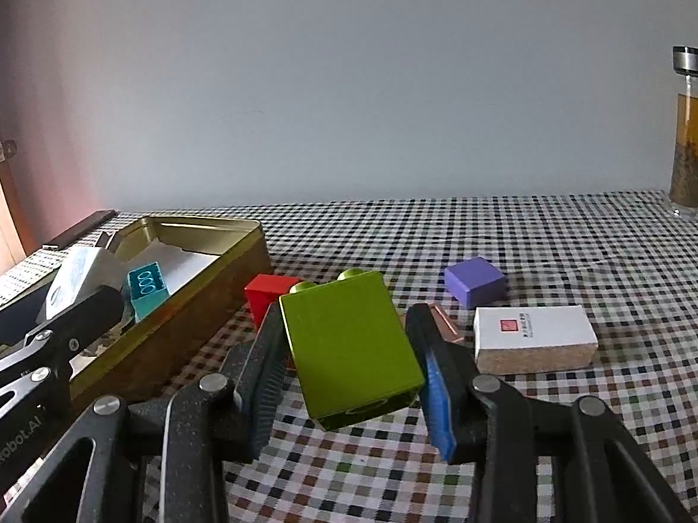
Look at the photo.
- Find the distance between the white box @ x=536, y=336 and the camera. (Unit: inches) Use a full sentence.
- From the viewpoint of this photo, the white box @ x=536, y=336 is 7.3 inches away.
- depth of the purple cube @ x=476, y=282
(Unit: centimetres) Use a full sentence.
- The camera sees the purple cube @ x=476, y=282 at a depth of 25.6 centimetres.
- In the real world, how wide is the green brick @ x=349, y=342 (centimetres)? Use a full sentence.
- The estimated width of the green brick @ x=349, y=342 is 3.1 centimetres.
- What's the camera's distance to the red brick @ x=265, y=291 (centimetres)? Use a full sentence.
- The red brick @ x=265, y=291 is at a depth of 20.6 centimetres.
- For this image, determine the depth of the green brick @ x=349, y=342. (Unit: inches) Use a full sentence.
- From the viewpoint of this photo, the green brick @ x=349, y=342 is 3.6 inches away.
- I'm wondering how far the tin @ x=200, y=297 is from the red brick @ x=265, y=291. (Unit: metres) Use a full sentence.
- The vector from the red brick @ x=265, y=291 to the tin @ x=200, y=297 has a length of 0.079 metres.
